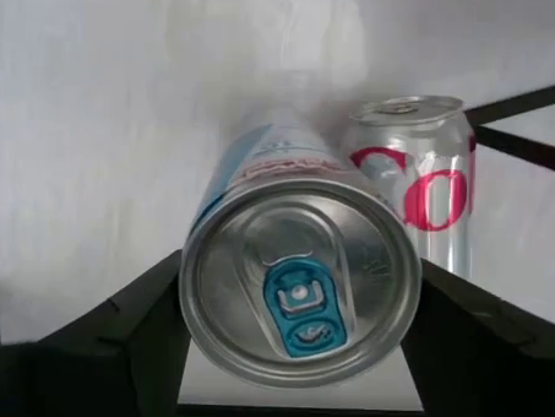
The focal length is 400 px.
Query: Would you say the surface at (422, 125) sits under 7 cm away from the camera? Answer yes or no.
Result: No.
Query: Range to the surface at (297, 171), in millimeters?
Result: 82 mm.
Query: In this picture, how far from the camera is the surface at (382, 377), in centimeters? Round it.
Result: 31 cm.
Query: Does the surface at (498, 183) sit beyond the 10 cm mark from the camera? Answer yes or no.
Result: Yes.
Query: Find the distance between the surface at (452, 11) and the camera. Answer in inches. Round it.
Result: 9 in.
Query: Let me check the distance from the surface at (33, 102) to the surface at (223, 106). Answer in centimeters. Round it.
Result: 10 cm.
